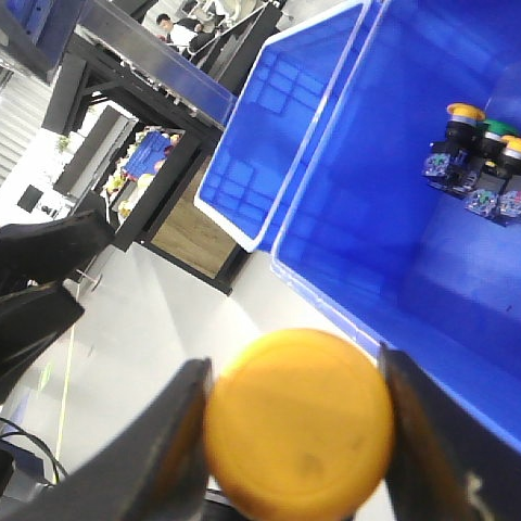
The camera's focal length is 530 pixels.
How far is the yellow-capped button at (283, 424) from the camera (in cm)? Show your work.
Real span ≈ 3.6 cm
Edges: (205, 424), (392, 424)
Apparent span = 392 − 205 = 187 px
Depth = focal length × real span / apparent span = 530 × 3.6 / 187 = 10.2 cm
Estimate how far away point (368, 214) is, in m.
0.581
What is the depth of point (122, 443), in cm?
8.1
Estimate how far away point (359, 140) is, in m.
0.560
